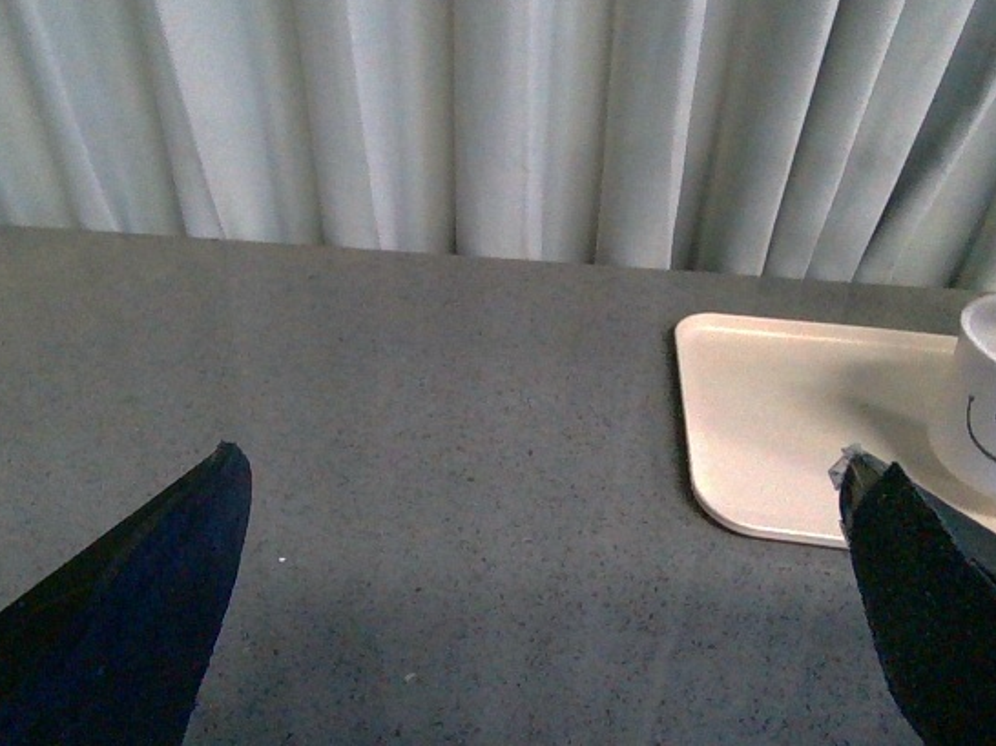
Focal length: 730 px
Seen from the wrist camera, the mug is offset from the fingertips by 0.260 metres right.
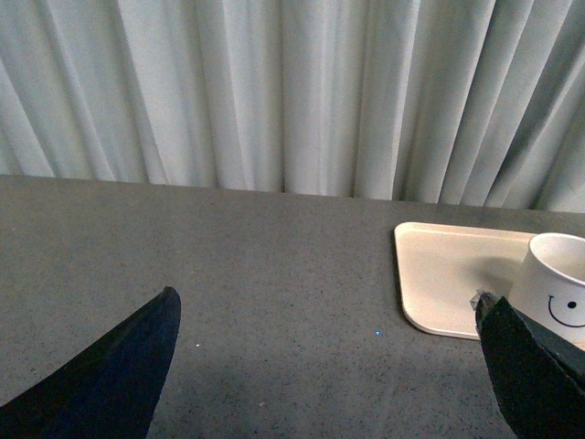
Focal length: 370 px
Seen from the wrist camera, the mug is offset from the fingertips by 0.254 metres right.
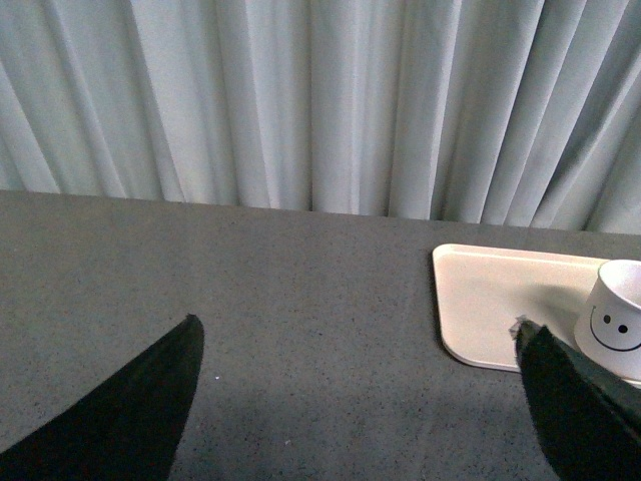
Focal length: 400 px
Seen from the wrist camera, the mug is offset from the fingertips by 0.261 metres right.
